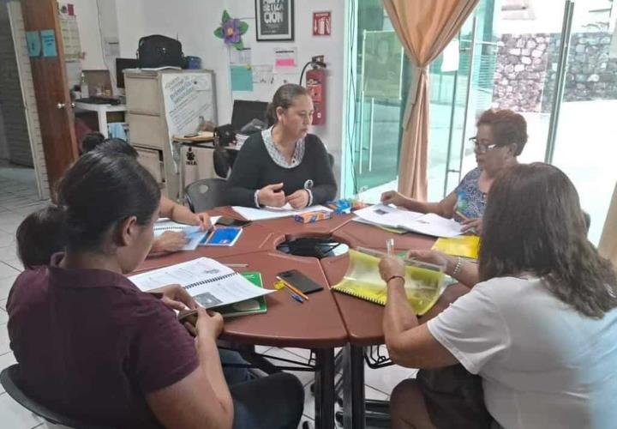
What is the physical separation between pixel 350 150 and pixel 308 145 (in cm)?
134

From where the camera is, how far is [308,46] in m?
3.67

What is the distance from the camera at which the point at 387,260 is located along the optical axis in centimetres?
138

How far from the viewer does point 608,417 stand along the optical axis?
3.38 ft

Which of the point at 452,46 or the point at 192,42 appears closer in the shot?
the point at 452,46

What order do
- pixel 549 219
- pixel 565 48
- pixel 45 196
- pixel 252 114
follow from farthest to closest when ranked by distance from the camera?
pixel 45 196 > pixel 252 114 > pixel 565 48 > pixel 549 219

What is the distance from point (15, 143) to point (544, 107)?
6474 millimetres

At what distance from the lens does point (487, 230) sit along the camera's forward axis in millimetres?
1098

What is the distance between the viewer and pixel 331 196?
2.41m

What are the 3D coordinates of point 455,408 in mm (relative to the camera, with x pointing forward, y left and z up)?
(1187, -362, -478)

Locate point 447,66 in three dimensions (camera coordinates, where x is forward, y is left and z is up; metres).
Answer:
(3.34, -0.96, 1.02)

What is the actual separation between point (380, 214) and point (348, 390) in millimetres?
773

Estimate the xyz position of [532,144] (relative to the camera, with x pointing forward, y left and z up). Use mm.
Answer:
(3188, -1483, 462)

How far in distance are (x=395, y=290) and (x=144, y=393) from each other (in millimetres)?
667

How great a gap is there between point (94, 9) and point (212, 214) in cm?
422

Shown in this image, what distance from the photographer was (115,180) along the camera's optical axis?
0.93 meters

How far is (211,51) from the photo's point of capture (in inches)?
170

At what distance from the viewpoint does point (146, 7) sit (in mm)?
4719

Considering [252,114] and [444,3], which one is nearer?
[444,3]

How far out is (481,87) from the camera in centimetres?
334

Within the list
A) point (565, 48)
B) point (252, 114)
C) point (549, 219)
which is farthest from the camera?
point (252, 114)

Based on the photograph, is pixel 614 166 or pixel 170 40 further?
pixel 170 40

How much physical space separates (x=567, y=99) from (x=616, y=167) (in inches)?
19.9
